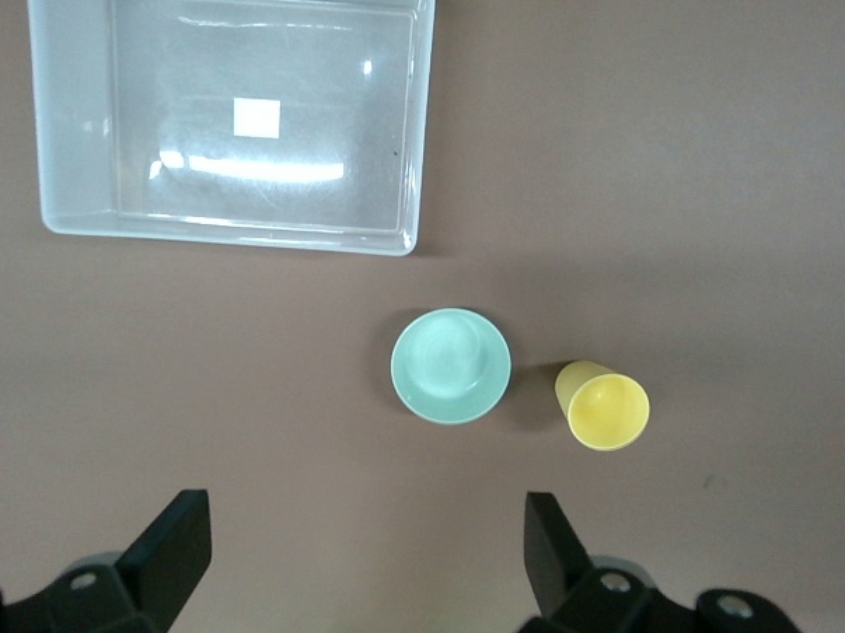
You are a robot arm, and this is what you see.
Query: Please determine the vector pointing from the gripper's fingertips to the cup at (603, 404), with components in inches along the camera axes (x forward, y right, z up).
Result: (15.0, 8.4, -0.9)
